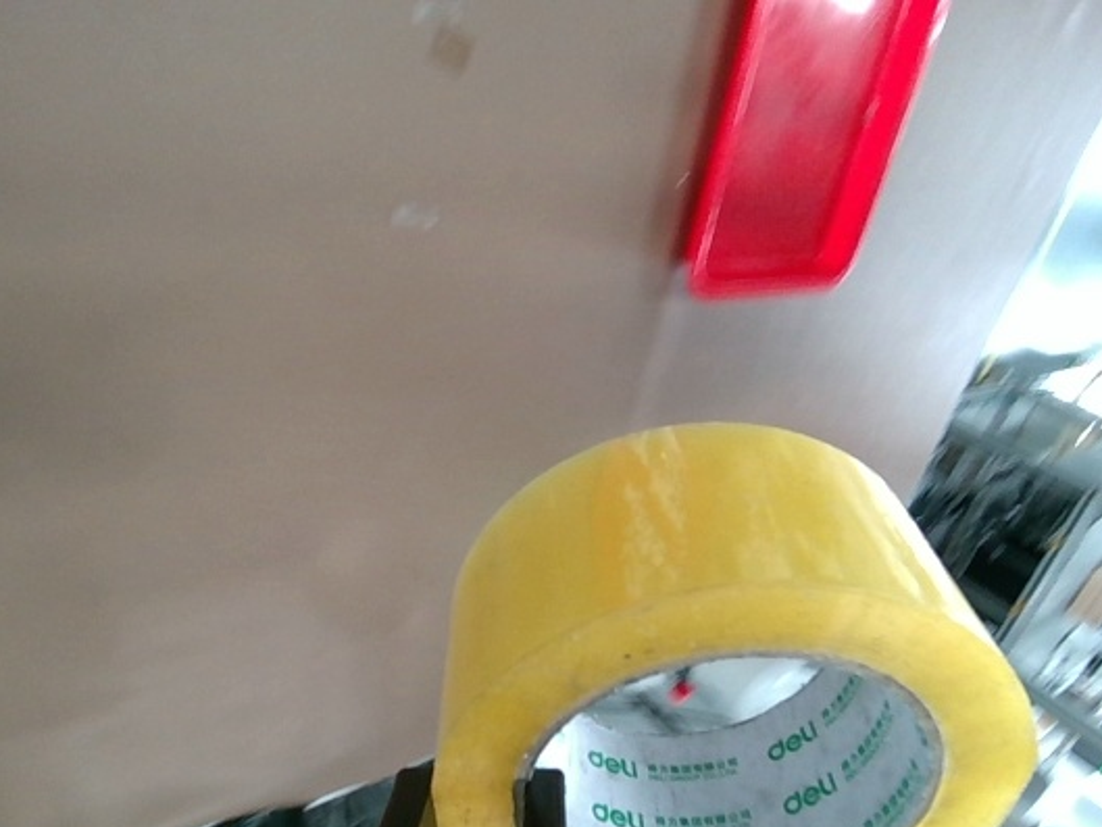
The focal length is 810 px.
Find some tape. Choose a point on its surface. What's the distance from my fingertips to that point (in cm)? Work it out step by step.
Where the fingertips would meet: pixel (480, 814), depth ~ 16.4 cm
Tape: pixel (736, 553), depth ~ 12.4 cm
Ahead = object depth - fingertip depth = 12.4 - 16.4 = -4.0 cm
Right of the fingertips ~ 4.2 cm
Down from the fingertips ~ -5.5 cm
Straight-line distance = sqrt(ahead**2 + right**2 + down**2) = sqrt((-4.0)**2 + 4.2**2 + (-5.5)**2) = 8.0 cm
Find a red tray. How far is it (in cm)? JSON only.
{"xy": [823, 73], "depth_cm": 75.4}
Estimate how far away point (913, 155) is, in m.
0.924
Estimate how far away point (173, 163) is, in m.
0.486
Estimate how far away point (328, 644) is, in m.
0.772
